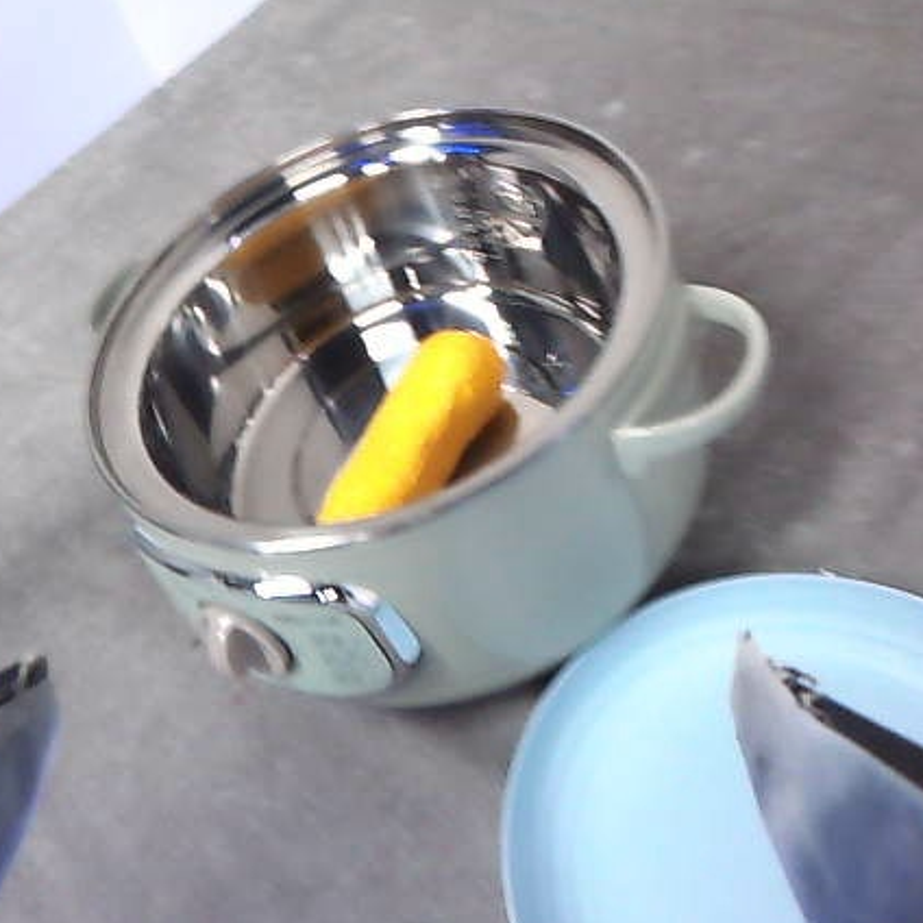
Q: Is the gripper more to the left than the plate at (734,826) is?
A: yes
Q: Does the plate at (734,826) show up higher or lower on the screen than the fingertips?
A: lower
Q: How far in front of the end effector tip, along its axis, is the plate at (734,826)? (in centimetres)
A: ~16.7 cm
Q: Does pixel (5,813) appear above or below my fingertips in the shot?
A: below
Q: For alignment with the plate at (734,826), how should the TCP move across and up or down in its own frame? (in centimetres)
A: 11.8 cm to the right, then 16.4 cm down
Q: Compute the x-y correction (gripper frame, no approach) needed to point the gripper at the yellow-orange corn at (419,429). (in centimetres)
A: 0.7 cm to the right, then 4.9 cm down
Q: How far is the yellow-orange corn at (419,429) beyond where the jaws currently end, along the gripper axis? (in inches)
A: ~10.5 in
